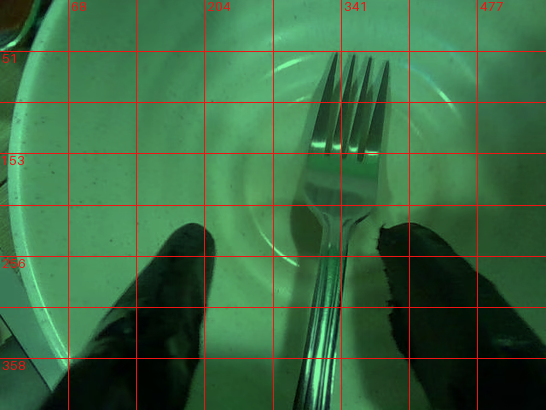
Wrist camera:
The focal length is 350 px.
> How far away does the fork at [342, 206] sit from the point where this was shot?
approximately 113 mm
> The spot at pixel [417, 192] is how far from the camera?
approximately 123 mm
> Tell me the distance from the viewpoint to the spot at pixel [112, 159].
approximately 112 mm
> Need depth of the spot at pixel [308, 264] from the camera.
approximately 124 mm
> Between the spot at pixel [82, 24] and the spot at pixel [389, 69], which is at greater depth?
the spot at pixel [389, 69]
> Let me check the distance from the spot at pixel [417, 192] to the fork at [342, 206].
approximately 31 mm
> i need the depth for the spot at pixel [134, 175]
approximately 117 mm
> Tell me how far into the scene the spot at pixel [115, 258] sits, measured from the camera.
approximately 108 mm
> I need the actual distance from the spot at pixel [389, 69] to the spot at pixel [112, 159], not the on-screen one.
approximately 101 mm
